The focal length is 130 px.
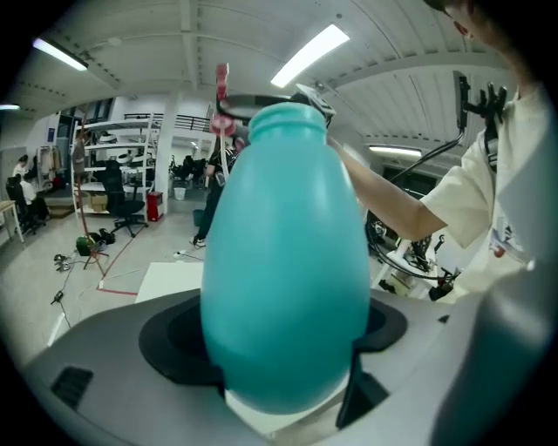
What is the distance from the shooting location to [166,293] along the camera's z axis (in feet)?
1.16

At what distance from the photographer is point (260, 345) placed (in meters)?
0.10

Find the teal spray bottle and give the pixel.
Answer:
(287, 253)
